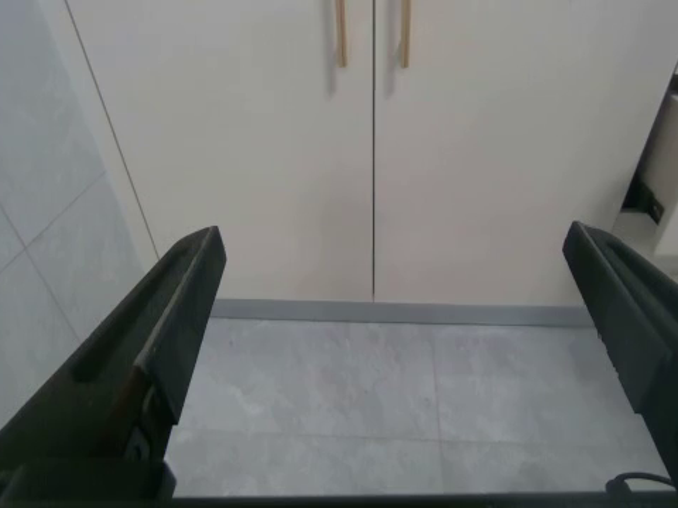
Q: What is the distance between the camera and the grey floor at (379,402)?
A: The grey floor at (379,402) sits about 912 mm away.
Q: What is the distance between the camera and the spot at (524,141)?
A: The spot at (524,141) sits about 699 mm away.
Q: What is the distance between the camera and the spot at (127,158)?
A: The spot at (127,158) sits about 787 mm away.
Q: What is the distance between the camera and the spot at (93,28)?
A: The spot at (93,28) sits about 659 mm away.
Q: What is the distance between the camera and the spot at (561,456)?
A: The spot at (561,456) sits about 803 mm away.
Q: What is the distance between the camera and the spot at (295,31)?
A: The spot at (295,31) sits about 633 mm away.
